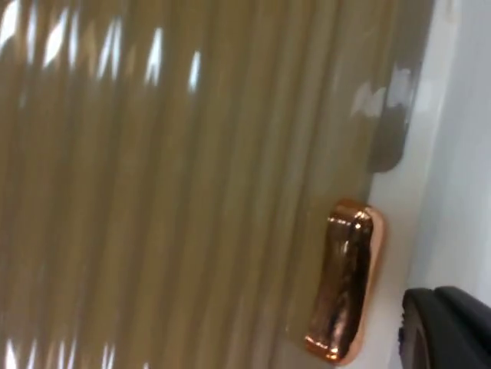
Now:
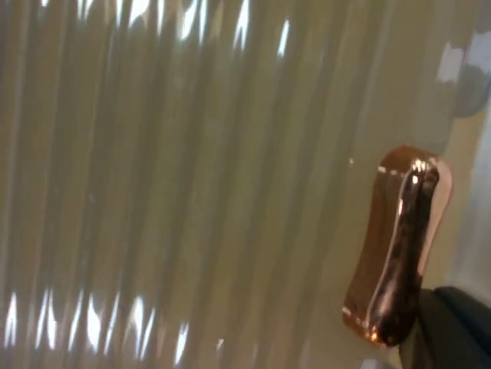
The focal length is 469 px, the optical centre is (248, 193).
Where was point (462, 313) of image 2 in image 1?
on the gripper
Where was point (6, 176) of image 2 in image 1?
out of view
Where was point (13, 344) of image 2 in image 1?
out of view
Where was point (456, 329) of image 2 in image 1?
on the gripper
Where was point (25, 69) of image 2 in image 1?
out of view
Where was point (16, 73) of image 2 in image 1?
out of view
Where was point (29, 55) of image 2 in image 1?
out of view
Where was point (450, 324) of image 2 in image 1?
on the gripper
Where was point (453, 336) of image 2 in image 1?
on the gripper
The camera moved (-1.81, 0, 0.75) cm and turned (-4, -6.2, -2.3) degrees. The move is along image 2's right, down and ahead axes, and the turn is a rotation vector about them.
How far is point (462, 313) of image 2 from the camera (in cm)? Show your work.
Match in image 1: it moves with the camera, so can't triangulate
Depth by eye ≈ 10.0 cm
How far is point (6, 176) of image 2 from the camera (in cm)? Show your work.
Match in image 1: out of view, so can't triangulate
Depth by eye ≈ 29.2 cm
